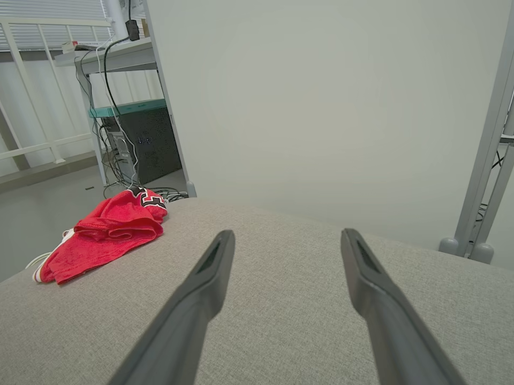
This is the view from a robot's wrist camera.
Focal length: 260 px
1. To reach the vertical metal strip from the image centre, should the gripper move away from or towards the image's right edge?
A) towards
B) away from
B
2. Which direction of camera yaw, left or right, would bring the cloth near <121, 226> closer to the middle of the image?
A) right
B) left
B
